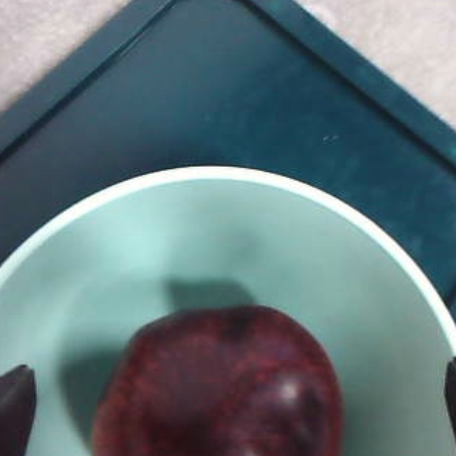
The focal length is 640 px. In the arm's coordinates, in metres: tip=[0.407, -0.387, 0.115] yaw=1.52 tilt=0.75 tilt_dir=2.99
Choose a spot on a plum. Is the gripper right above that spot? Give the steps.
Plum: pixel (219, 431)
Spot straight below the gripper: (240, 392)
Gap right in the picture ≈ -0.005 m
Gap up in the picture ≈ -0.007 m
Picture right, in the arm's axes = (cos(yaw), sin(yaw)) = (cos(1.52), sin(1.52)) = (0.051, 0.999)
Picture up, in the arm's axes = (-sin(yaw), cos(yaw)) = (-0.999, 0.051)
Move = gap right × picture right + gap up × picture up = -0.005 × (0.051, 0.999) + (-0.007) × (-0.999, 0.051) = (0.007, -0.005) m
Target = tip + move = (0.407, -0.387) + (0.007, -0.005) = (0.414, -0.392) m
Length of the move = √(0.007² + (-0.005)²) = 0.009 m
Lined up (within 0.02 m)? 0.009 < 0.02, so yes
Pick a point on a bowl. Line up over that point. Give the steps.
Bowl: pixel (205, 226)
Spot straight below the gripper: (240, 392)
Gap right in the picture ≈ -0.008 m
Gap up in the picture ≈ 0.050 m
Picture right, in the arm's axes = (cos(yaw), sin(yaw)) = (cos(1.52), sin(1.52)) = (0.051, 0.999)
Picture up, in the arm's axes = (-sin(yaw), cos(yaw)) = (-0.999, 0.051)
Move = gap right × picture right + gap up × picture up = -0.008 × (0.051, 0.999) + 0.050 × (-0.999, 0.051) = (-0.050, -0.005) m
Target = tip + move = (0.407, -0.387) + (-0.050, -0.005) = (0.357, -0.392) m
Length of the move = √((-0.050)² + (-0.005)²) = 0.050 m
Already lined up (within 0.02 m)? 0.050 ≥ 0.02, so no
